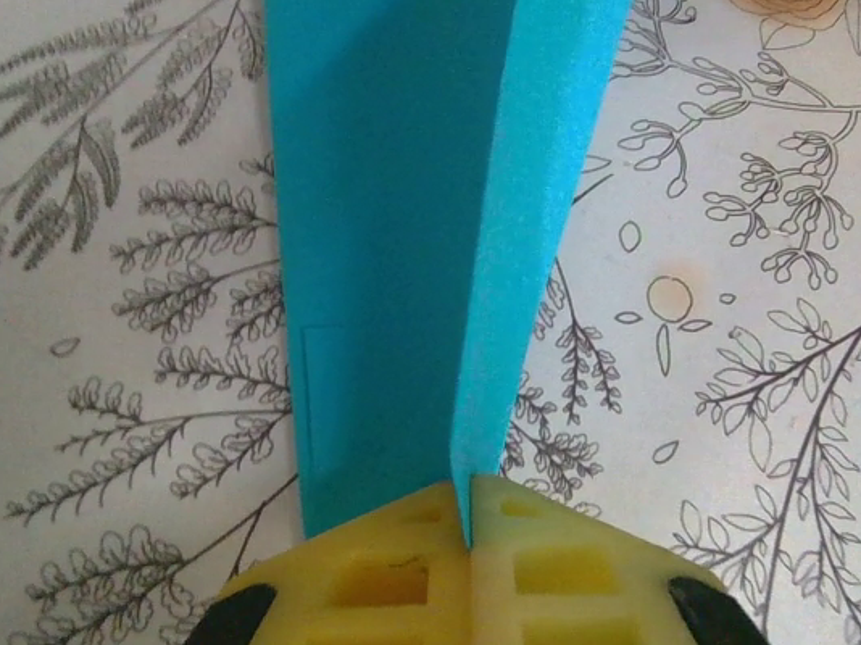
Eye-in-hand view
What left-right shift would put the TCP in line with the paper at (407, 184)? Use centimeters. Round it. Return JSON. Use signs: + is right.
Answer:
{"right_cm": -1}
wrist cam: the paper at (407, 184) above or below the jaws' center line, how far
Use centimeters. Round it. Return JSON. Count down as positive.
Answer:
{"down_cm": -4}
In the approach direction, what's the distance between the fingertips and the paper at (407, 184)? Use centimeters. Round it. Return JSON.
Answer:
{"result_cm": 4}
